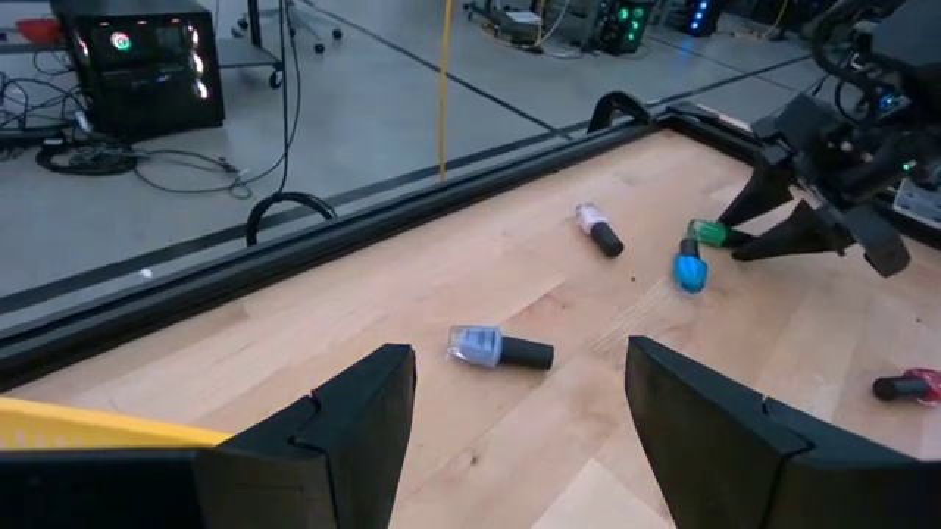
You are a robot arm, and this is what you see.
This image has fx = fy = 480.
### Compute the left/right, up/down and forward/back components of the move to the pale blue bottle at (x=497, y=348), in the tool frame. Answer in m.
right 0.003 metres, down 0.084 metres, forward 0.151 metres

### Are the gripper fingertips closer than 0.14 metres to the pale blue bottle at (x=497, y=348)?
no

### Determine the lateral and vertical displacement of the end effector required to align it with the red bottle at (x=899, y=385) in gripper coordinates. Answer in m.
right 0.274 metres, down 0.126 metres

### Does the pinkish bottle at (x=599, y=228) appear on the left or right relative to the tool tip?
right

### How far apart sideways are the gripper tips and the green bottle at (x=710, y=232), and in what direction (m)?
right 0.206 metres

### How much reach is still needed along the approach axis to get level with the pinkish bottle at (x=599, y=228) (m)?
0.296 metres

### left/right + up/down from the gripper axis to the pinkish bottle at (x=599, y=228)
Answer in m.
right 0.095 metres, down 0.050 metres

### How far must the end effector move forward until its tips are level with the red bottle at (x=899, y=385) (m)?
0.175 metres

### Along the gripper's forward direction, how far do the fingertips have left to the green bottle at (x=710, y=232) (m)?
0.326 metres

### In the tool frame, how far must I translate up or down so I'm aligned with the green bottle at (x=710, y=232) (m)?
down 0.062 metres

